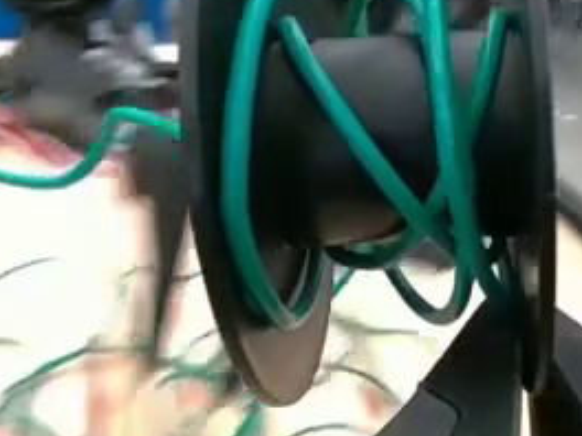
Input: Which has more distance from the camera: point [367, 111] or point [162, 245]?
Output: Point [162, 245] is more distant.
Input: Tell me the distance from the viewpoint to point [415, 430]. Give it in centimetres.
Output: Roughly 6.5 cm from the viewpoint.
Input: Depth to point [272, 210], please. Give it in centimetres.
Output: Depth: 11.0 cm.
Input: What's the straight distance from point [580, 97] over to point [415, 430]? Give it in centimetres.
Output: Around 340.8 cm, point to point.
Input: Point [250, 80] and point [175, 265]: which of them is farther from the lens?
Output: Probably point [175, 265].
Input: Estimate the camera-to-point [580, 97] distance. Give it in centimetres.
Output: It's roughly 314.2 cm from the lens.
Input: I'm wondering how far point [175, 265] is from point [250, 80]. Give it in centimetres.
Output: Close to 17.0 cm.
